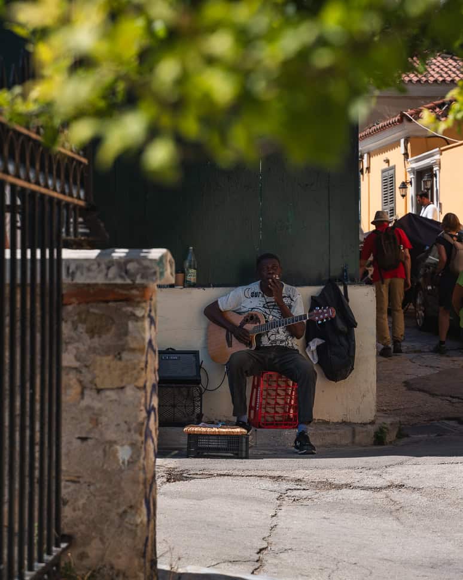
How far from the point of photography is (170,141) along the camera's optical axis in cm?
287

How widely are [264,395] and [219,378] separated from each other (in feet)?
3.10

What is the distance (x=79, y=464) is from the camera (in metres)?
7.39

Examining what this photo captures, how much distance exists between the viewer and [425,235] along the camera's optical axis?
94.5 feet

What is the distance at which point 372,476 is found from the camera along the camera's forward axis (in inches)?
510

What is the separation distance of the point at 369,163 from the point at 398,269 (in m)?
32.9

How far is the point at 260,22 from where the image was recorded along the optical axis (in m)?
2.93

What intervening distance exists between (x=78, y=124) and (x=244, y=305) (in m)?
12.6

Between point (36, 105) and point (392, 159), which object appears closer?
point (36, 105)

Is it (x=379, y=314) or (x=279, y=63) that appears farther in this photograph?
(x=379, y=314)

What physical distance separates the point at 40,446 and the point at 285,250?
9969mm

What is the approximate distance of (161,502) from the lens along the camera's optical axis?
36.6ft

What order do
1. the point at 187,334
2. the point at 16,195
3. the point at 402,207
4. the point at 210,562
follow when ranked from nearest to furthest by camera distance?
1. the point at 16,195
2. the point at 210,562
3. the point at 187,334
4. the point at 402,207

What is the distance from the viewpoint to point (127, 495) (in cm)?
730

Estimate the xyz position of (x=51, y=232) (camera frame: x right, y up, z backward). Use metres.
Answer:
(-0.68, 0.22, -6.98)

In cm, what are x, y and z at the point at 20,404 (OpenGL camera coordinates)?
(-72, -39, -629)

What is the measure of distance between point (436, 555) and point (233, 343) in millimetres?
6857

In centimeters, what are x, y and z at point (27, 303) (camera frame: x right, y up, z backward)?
(-79, -5, -723)

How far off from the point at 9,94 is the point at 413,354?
18720mm

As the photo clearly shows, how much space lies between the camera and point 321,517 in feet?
35.5

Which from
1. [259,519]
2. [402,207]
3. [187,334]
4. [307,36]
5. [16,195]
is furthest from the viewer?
[402,207]

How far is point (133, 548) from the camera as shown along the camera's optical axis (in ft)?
23.9

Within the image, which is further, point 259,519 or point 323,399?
point 323,399
